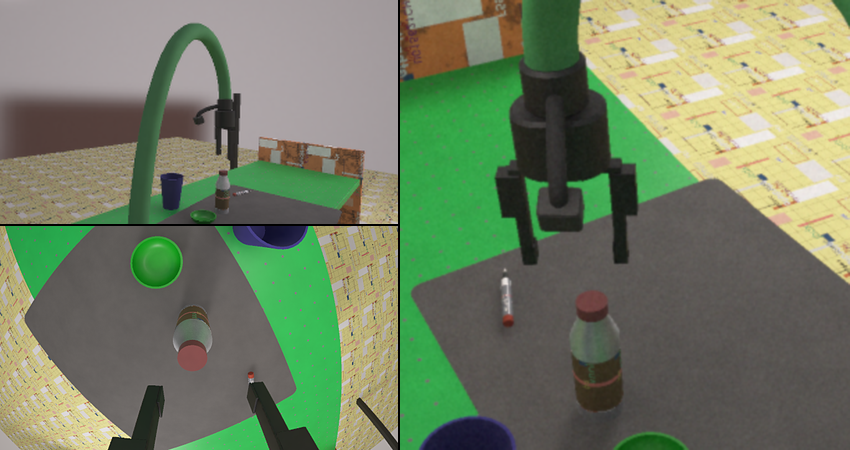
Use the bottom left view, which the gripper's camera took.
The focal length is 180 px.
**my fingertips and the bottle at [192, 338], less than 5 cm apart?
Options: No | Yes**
No

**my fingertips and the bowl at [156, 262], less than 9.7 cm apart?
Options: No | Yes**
No

